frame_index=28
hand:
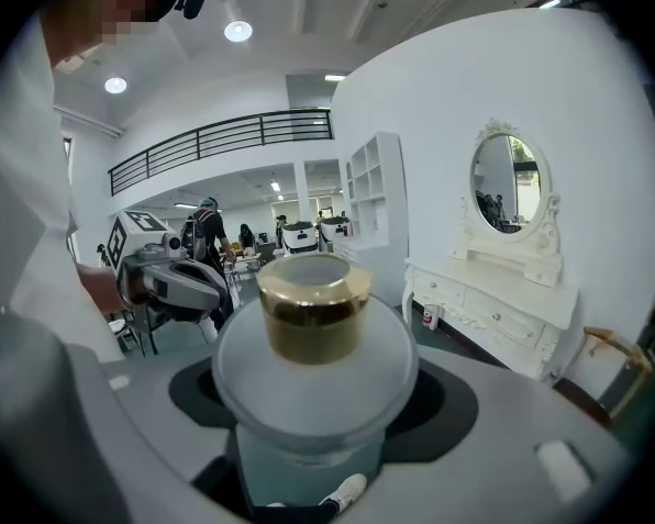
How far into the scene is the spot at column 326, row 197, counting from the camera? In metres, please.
5.76
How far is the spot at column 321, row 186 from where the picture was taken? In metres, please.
5.40
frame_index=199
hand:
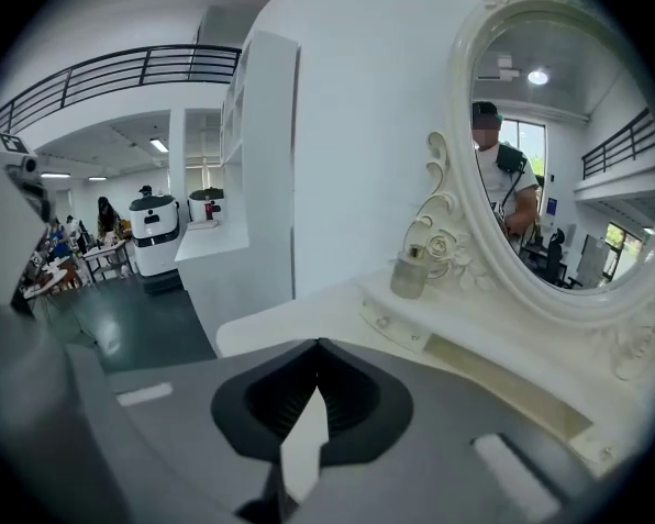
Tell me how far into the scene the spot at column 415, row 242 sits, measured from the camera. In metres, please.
0.38
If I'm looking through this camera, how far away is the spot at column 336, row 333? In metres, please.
0.38
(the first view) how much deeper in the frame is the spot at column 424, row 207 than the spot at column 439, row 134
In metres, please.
0.43
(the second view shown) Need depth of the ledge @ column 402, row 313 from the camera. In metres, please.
0.32
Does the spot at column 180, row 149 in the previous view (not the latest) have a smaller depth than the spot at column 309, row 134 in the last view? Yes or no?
No.
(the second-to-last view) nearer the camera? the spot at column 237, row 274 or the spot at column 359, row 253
spot at column 359, row 253
